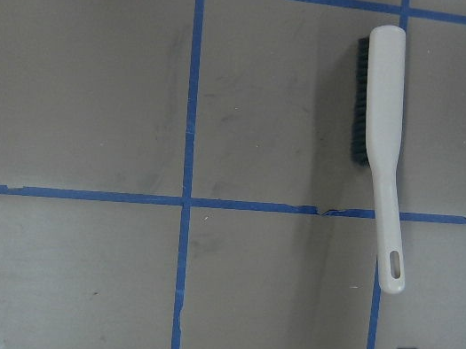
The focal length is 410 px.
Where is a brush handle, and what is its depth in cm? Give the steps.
Pixel: (386, 66)
Edges: (384, 290), (385, 26)
Apparent size = sqrt((385 - 384)^2 + (290 - 26)^2) = 264 px
Real size: about 27.0 cm
Depth = focal length * real size / apparent size = 410 * 27.0 / 264 = 41.9 cm
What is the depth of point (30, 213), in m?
0.441
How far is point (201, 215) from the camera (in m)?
0.465
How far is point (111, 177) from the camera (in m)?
0.448
